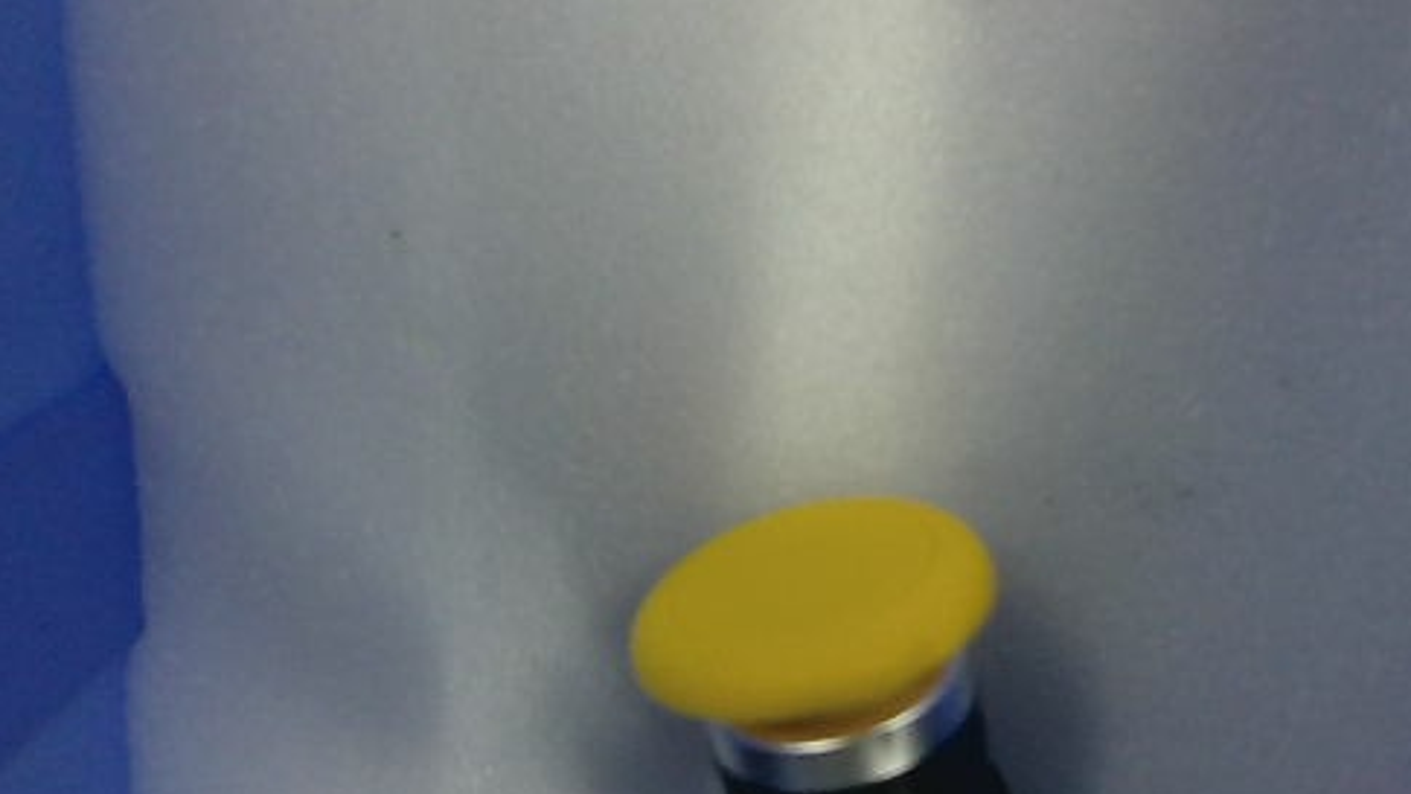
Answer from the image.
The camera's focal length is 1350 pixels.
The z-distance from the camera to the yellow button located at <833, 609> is 14.4 centimetres.
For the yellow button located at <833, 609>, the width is 4.1 centimetres.
